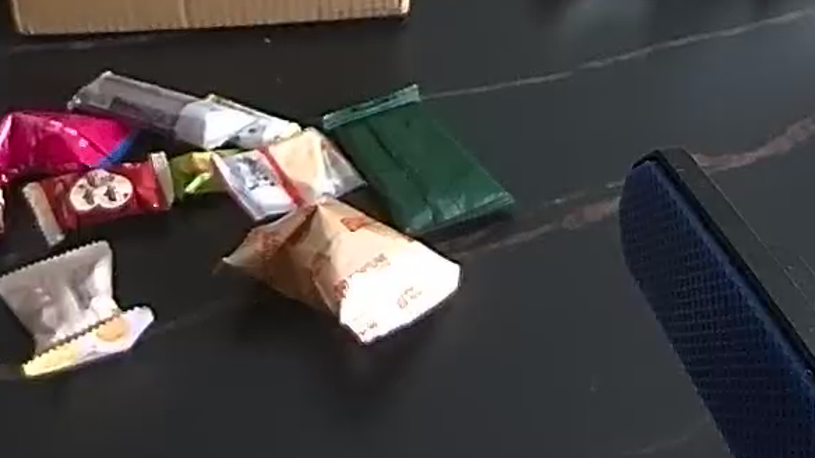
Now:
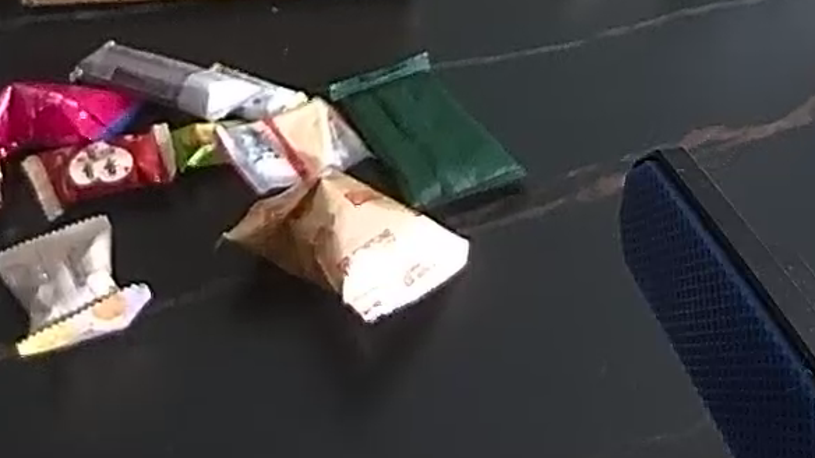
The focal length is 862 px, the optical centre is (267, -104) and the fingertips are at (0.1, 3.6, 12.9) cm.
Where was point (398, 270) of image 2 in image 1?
[392, 293]
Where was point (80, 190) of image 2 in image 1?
[80, 216]
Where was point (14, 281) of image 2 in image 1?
[17, 304]
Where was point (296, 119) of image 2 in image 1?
[290, 148]
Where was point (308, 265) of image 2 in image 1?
[305, 288]
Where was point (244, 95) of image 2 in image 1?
[240, 125]
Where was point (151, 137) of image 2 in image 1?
[149, 165]
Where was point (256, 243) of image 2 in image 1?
[254, 268]
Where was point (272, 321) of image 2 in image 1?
[271, 341]
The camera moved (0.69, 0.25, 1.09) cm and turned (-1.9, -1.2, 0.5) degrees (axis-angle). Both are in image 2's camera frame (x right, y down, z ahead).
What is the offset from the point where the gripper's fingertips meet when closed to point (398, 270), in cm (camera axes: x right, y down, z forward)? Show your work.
Match in image 1: (392, 293)
Lens distortion: too large to triangulate
Depth by eye ≈ 27.5 cm
Right of the camera ≈ 4.5 cm
Down from the camera ≈ 12.9 cm
Offset = (right, down, depth) - fingertips = (4.5, 12.9, 27.5) - (0.1, 3.6, 12.9) = (4.4, 9.3, 14.6) cm
Would the fingertips close on that exact spot? no
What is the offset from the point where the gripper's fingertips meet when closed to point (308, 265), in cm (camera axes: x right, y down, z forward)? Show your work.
Match in image 1: (305, 288)
Lens distortion: noticeable, but triangulation still works here
With the camera's turn undone = (305, 288) rotated by (1.9, 1.2, -0.5) degrees = (326, 254)
Shift in x = 326 - 308 = 18 px
Pixels from centre = 326 - 267 = 59 px
Depth = (focal length * move right - pixels from centre * move ahead) / shift = (862 * 0.69 - 59 * 1.09) / 18 = (594.78 - 64.31) / 18 = 530.47 / 18 = 29.5 cm
Right of the camera ≈ 1.5 cm
Down from the camera ≈ 13.5 cm
Offset = (right, down, depth) - fingertips = (1.5, 13.5, 29.5) - (0.1, 3.6, 12.9) = (1.4, 9.9, 16.6) cm
Would the fingertips close on that exact spot? no
